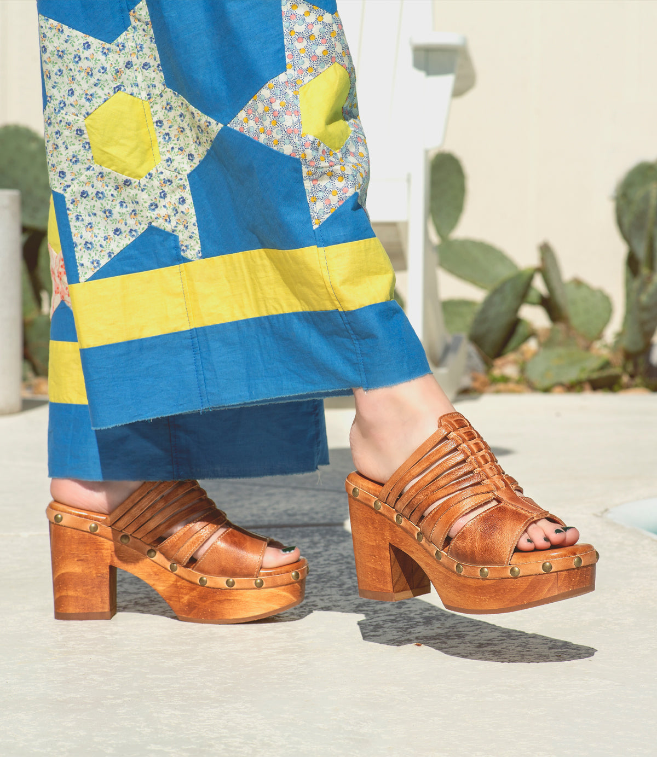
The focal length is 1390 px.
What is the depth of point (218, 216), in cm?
126.9
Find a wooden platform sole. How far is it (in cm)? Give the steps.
Location: (182, 595)
Opposite edges: (52, 570), (300, 601)
Apparent size = sqrt((300 - 52)^2 + (601 - 570)^2) = 250 px
Physical size: about 24.4 cm
Distance from the camera = focal length * physical size / apparent size = 1390 * 24.4 / 250 = 135.7 cm
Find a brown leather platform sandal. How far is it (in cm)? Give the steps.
Location: (166, 558)
Opposite edges: (50, 542), (305, 576)
Apparent size = sqrt((305 - 50)^2 + (576 - 542)^2) = 257 px
Physical size: about 25.1 cm
Distance from the camera = focal length * physical size / apparent size = 1390 * 25.1 / 257 = 135.8 cm
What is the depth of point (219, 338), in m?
1.261
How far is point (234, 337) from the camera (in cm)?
125.8
